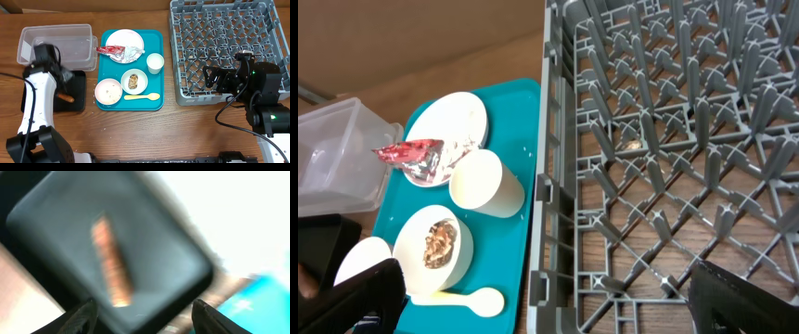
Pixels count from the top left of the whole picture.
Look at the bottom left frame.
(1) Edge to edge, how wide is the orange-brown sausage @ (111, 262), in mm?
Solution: Just about 33 millimetres.
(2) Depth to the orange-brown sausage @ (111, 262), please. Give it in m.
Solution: That's 0.198 metres.
